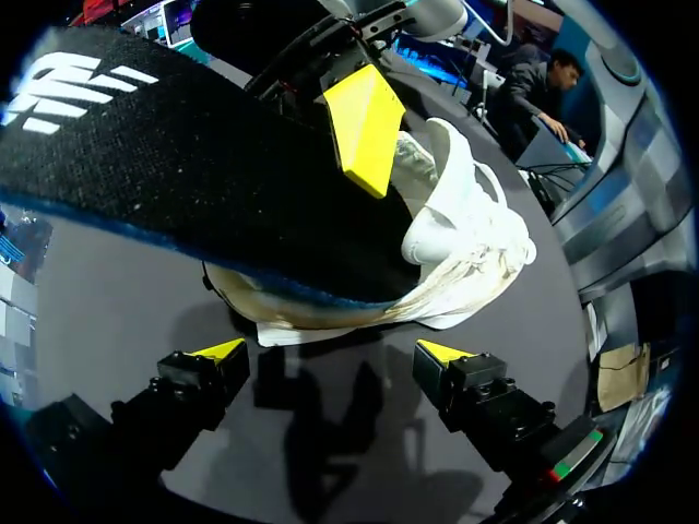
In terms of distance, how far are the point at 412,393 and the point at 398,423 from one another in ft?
0.094

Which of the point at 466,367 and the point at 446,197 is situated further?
the point at 446,197

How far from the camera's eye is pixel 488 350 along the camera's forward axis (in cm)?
18.4

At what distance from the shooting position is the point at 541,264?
9.24 inches

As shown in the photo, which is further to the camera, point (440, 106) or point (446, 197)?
point (440, 106)

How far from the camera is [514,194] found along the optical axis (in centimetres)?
28.6

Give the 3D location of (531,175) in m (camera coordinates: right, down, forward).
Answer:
(0.786, -0.360, 0.671)

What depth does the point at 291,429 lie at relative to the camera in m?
0.145

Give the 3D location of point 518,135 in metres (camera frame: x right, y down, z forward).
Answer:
(1.002, -0.717, 0.883)

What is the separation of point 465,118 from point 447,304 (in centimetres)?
45.5

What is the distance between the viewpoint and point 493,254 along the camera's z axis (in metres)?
0.140

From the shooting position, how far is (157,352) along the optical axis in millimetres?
154

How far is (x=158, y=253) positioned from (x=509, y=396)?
29.8 centimetres

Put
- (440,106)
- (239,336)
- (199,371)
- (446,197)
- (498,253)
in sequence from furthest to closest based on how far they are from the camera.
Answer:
(440,106)
(239,336)
(498,253)
(446,197)
(199,371)

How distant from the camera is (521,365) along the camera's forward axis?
0.581ft

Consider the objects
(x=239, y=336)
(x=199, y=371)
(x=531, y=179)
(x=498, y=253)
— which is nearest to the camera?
(x=199, y=371)

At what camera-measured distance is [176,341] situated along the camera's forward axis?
0.530 ft

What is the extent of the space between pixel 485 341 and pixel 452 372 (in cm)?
15.6

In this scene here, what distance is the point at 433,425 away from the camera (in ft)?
0.502

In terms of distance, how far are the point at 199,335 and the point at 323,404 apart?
0.121 meters

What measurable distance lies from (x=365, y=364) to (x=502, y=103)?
1.598 metres

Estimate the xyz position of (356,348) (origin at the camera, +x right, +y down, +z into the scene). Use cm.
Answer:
(1.1, 7.1, 17.9)

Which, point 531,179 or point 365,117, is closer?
point 365,117
